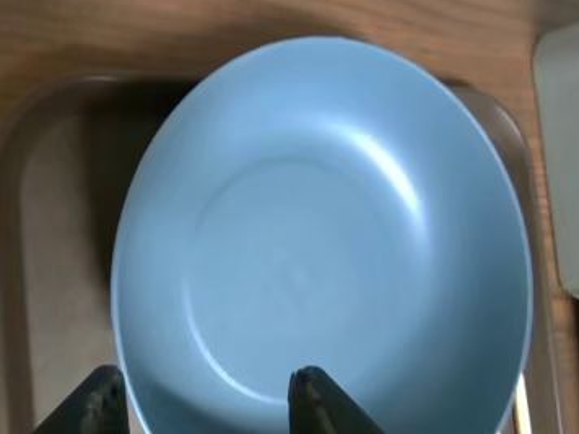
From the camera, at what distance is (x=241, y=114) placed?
22.4 centimetres

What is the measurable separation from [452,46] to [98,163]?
0.229m

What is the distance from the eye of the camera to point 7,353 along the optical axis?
19.0 centimetres

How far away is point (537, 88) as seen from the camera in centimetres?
36.6

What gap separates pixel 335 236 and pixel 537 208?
5.33 inches

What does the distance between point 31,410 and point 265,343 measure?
10.5 cm

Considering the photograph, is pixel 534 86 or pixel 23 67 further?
pixel 534 86

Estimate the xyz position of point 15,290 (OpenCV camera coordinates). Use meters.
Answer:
(-0.107, 0.029, 0.193)

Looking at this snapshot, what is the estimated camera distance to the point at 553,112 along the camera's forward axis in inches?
14.10

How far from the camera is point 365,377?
0.271 meters

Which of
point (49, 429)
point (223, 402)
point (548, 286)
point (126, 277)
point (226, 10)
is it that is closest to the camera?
point (49, 429)

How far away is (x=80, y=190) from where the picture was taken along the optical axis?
21.0 centimetres

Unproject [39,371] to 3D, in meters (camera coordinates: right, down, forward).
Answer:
(-0.098, 0.061, 0.197)

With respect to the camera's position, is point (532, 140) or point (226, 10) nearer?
point (226, 10)

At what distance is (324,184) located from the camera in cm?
26.9

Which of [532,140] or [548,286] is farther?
[532,140]

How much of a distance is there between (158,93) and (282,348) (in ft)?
0.430

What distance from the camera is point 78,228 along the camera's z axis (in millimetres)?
208

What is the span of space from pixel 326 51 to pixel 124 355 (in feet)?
0.477

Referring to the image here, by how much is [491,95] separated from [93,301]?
10.70 inches

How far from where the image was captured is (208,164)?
228mm

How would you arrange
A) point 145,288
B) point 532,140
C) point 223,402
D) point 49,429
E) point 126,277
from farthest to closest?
point 532,140 > point 223,402 > point 145,288 > point 126,277 > point 49,429

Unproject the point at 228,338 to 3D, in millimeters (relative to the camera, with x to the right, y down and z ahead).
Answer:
(-28, 55, 237)
